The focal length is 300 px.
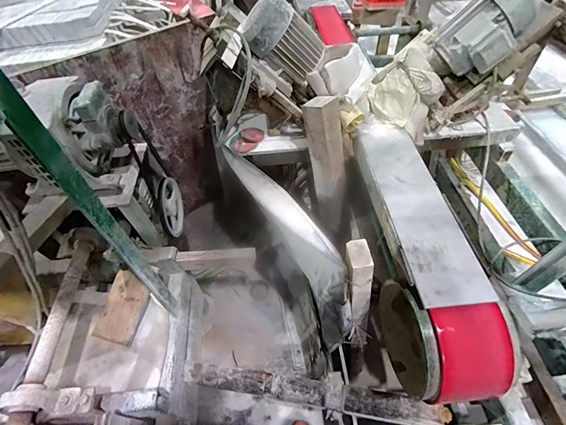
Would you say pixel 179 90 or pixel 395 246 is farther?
pixel 179 90

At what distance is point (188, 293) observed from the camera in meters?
1.14

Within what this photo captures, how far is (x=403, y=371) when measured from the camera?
0.75 m

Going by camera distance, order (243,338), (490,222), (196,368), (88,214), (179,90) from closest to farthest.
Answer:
(88,214), (196,368), (179,90), (243,338), (490,222)

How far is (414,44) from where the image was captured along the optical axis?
1182 mm

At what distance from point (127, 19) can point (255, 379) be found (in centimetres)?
171.4

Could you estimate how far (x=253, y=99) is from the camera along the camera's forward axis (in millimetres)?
1117

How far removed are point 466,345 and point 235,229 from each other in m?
1.38

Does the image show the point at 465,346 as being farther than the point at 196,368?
No

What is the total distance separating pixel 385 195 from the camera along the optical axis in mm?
785

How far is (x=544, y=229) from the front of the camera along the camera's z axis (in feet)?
3.53

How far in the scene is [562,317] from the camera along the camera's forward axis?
0.71 m

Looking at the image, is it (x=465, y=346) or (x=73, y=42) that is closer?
(x=465, y=346)

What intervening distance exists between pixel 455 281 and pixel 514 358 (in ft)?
0.55

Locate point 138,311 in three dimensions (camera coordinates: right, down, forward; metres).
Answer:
(-0.449, 0.305, 0.934)

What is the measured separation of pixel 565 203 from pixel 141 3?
101.66 inches

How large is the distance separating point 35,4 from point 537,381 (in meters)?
2.34

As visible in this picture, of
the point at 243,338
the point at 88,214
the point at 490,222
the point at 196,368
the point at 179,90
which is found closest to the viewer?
the point at 88,214

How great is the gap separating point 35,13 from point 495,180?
212.9cm

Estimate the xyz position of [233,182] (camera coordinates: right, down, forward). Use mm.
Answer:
(-291, -175, 1765)

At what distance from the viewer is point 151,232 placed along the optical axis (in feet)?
3.29

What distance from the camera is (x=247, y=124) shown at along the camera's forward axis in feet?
3.70

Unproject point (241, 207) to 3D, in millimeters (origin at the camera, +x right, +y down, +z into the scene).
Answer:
(-246, -32, 1801)
